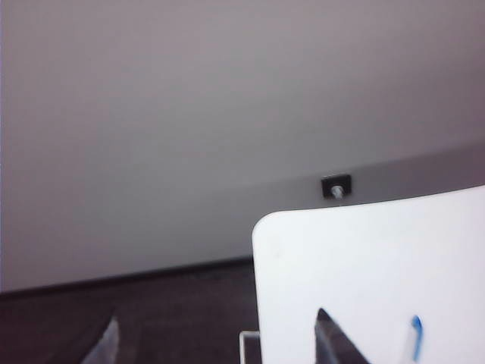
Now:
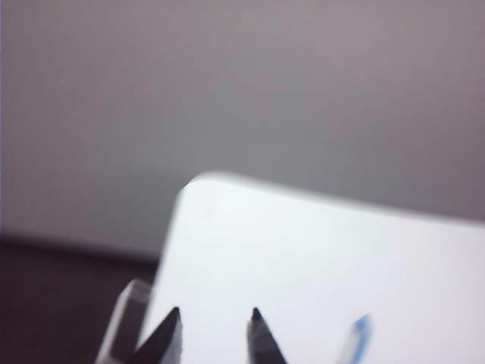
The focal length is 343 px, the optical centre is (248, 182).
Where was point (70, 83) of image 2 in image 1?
[125, 162]
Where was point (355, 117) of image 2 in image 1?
[370, 95]
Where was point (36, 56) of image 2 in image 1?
[93, 154]
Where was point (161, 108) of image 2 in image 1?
[201, 153]
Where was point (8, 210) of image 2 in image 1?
[120, 263]
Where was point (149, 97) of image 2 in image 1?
[188, 148]
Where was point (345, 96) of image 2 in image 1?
[353, 83]
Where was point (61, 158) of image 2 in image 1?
[142, 215]
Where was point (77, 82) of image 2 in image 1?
[131, 159]
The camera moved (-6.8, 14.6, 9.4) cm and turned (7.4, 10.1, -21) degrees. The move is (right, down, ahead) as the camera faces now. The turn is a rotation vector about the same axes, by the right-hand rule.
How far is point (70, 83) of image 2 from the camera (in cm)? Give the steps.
Same point in image 1: (125, 162)
Lens distortion: small
With the camera's turn undone = (125, 162) rotated by (-7.4, -10.1, 21) degrees = (63, 148)
Shift in y = 148 - 83 = 65 px
Pixels from centre = 148 - 182 = -34 px
Depth = (focal length * move down - pixels from centre * move ahead) / shift = (343 * 14.6 - (-34) * 9.4) / 65 = (5007.8 - (-319.6)) / 65 = 5327.4 / 65 = 82.0 cm
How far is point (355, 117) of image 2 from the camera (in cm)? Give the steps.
Same point in image 1: (370, 95)
Lens distortion: small
With the camera's turn undone = (370, 95) rotated by (-7.4, -10.1, 21) degrees = (319, 179)
Shift in y = 179 - 117 = 62 px
Pixels from centre = 179 - 182 = -3 px
Depth = (focal length * move down - pixels from centre * move ahead) / shift = (343 * 14.6 - (-3) * 9.4) / 62 = (5007.8 - (-28.2)) / 62 = 5036 / 62 = 81.2 cm
